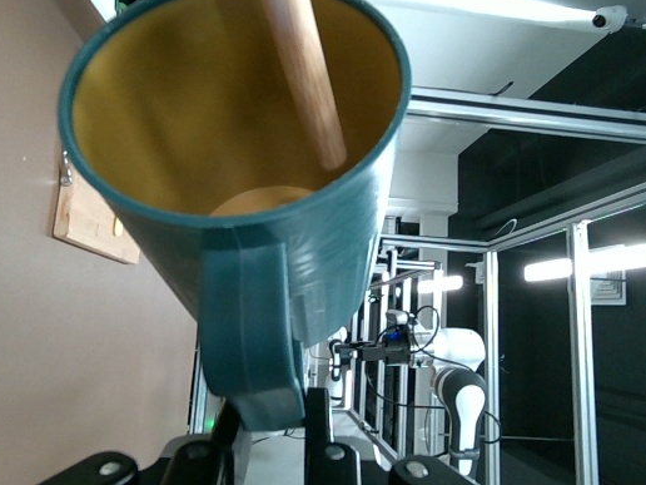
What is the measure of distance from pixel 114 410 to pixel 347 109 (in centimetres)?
87.4

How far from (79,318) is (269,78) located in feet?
2.041

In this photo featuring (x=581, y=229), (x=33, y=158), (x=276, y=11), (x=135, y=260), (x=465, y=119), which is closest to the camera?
(x=276, y=11)

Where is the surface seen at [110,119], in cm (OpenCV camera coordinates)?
(-5.7, -3.3, 12.7)

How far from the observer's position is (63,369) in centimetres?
61.8

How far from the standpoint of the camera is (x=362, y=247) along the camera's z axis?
0.405 feet

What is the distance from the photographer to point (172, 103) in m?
0.147

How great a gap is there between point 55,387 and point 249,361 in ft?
2.056

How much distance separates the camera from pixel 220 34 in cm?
14.0

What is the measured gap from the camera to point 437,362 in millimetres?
1145

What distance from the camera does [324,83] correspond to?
5.25 inches

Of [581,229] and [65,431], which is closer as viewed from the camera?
[65,431]

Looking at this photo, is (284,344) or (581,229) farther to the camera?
(581,229)

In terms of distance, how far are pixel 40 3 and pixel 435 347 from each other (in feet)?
3.189

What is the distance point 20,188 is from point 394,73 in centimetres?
48.4

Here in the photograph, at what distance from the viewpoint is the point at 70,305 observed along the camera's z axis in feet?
2.049

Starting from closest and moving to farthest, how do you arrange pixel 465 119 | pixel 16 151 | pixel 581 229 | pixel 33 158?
pixel 16 151 → pixel 33 158 → pixel 465 119 → pixel 581 229

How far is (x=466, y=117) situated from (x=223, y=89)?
707 mm

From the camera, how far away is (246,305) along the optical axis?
0.296ft

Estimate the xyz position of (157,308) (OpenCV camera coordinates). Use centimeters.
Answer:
(-39.7, 15.8, 115.1)

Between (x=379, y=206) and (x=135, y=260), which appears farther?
(x=135, y=260)

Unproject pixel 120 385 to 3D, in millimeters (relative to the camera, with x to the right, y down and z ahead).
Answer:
(-372, 262, 884)

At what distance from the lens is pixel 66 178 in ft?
1.869
